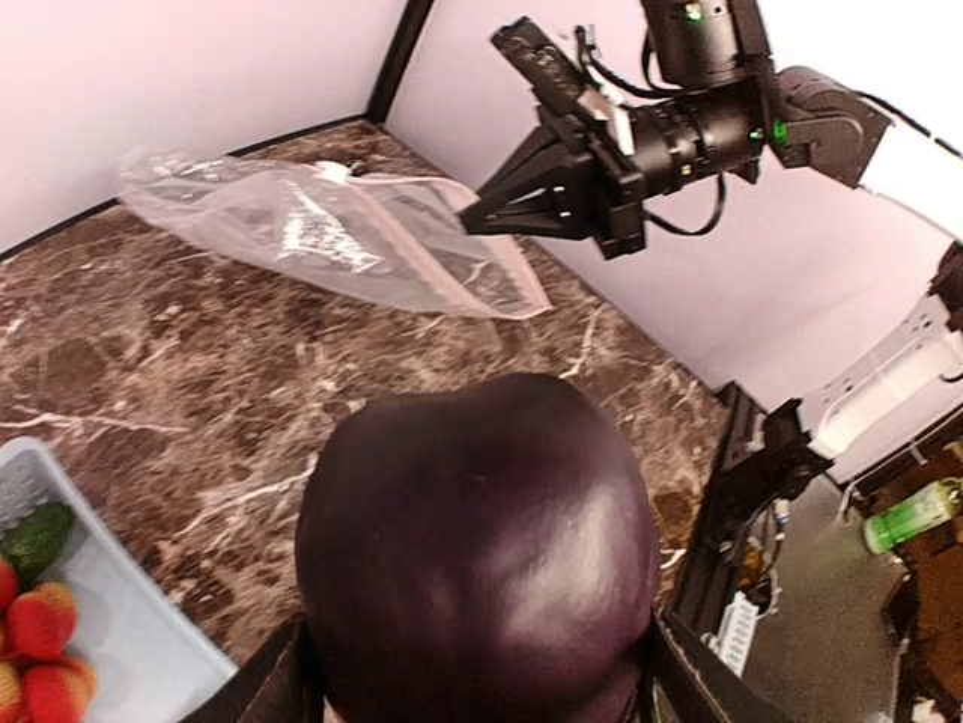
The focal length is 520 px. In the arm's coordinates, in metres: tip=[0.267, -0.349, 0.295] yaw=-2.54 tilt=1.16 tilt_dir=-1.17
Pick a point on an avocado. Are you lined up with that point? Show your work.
Avocado: at (35, 543)
Going straight down, the gripper lands at: (480, 637)
Gap right in the picture ≈ -0.195 m
Gap up in the picture ≈ 0.045 m
Picture right, in the arm's axes = (cos(yaw), sin(yaw)) = (cos(-2.54), sin(-2.54)) = (-0.824, -0.566)
Picture up, in the arm's axes = (-sin(yaw), cos(yaw)) = (0.566, -0.824)
Move = gap right × picture right + gap up × picture up = -0.195 × (-0.824, -0.566) + 0.045 × (0.566, -0.824) = (0.186, 0.073) m
Goal = tip + move = (0.267, -0.349) + (0.186, 0.073) = (0.453, -0.276) m
Length of the move = √(0.186² + 0.073²) = 0.200 m
Lined up (within 0.02 m)? 0.200 ≥ 0.02, so no
